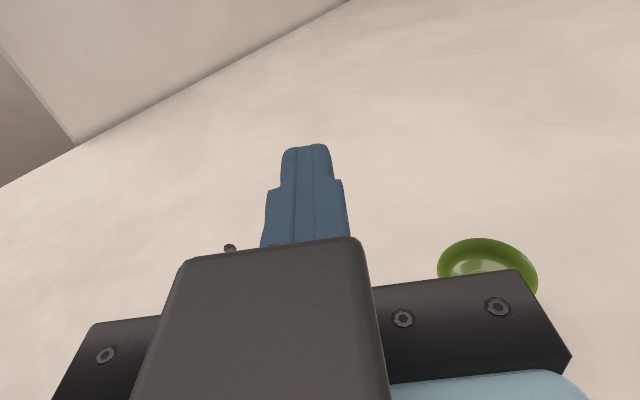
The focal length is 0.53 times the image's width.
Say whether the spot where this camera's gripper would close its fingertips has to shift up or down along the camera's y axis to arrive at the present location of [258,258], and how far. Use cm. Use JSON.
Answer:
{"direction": "down", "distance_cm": 2.2}

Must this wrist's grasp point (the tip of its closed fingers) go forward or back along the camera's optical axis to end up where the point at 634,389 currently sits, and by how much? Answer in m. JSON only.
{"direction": "forward", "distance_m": 0.163}

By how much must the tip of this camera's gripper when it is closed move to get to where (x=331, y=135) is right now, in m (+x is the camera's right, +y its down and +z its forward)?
(0.030, -0.132, 0.621)

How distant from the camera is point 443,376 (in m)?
0.06

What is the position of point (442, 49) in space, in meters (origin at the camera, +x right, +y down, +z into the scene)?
(0.354, -0.435, 1.000)

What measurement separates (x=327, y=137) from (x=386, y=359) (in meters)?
0.73

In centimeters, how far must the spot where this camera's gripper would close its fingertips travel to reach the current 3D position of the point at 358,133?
62.3

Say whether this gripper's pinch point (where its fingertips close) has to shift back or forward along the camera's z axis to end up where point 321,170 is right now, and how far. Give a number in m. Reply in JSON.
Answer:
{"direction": "back", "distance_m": 0.027}

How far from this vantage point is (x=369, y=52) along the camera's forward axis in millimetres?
1110

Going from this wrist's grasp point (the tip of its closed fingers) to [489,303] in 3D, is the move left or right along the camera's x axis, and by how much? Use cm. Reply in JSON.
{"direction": "right", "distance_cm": 3.7}

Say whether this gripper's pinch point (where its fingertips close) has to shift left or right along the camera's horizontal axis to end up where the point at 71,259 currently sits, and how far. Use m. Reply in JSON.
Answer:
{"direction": "left", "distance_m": 0.463}

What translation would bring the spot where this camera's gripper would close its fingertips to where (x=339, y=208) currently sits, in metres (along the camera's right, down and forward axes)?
(0.011, 0.016, -0.046)

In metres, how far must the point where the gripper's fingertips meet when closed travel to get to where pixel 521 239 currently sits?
0.42

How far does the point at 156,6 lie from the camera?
1.10 m

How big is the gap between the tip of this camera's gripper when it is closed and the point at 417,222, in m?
0.41

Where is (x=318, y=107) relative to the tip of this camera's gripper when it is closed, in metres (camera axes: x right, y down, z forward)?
(0.000, -0.227, 0.740)

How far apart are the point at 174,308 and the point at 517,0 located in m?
1.48

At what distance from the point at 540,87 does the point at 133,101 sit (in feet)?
3.81

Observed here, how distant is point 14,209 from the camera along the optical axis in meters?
0.85

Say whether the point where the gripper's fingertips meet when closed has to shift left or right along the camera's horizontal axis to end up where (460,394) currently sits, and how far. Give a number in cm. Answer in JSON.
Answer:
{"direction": "right", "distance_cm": 2.7}
